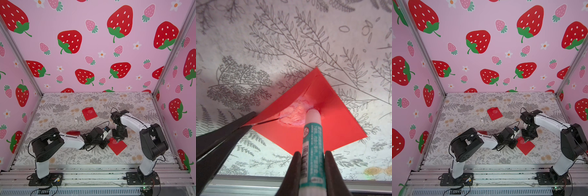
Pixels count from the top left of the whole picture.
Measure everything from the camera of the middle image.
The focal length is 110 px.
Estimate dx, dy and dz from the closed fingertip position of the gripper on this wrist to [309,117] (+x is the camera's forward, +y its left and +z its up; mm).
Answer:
(8, 2, 32)

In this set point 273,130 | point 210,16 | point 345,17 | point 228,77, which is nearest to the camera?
point 345,17

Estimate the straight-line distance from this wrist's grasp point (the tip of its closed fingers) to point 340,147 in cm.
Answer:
8.6

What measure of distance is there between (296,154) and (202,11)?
0.128m

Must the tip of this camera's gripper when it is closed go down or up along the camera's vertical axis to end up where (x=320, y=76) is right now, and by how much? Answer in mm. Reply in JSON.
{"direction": "up", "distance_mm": 69}

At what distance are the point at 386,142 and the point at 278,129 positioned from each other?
15.5 cm

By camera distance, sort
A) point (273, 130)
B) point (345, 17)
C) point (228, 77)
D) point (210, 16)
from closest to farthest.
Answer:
point (345, 17)
point (210, 16)
point (228, 77)
point (273, 130)

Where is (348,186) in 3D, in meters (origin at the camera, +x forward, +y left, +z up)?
(0.226, -0.120, -0.180)

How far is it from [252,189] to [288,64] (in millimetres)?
263

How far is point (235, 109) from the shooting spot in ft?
0.496

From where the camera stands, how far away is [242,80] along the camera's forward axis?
125 millimetres

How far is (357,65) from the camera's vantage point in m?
0.094

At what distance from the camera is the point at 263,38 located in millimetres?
99

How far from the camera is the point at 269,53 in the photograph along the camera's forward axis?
10.4 cm

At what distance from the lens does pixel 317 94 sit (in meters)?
0.112

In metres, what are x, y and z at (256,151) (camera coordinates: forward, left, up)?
(0.195, 0.059, -0.082)

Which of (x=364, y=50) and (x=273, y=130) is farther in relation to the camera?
(x=273, y=130)

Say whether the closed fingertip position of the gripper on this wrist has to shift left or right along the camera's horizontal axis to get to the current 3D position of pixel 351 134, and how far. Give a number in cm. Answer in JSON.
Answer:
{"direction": "right", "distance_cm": 6.1}

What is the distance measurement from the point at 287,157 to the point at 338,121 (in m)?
0.118

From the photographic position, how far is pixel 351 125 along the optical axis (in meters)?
0.130

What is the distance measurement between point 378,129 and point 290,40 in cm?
14.4

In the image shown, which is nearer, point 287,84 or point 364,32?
point 364,32

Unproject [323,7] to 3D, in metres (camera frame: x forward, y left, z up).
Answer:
(0.078, -0.022, 0.062)

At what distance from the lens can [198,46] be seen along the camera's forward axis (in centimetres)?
11.3

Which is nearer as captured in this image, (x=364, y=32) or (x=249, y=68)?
(x=364, y=32)

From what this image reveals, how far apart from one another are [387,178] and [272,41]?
0.304 meters

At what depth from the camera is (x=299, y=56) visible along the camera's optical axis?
100mm
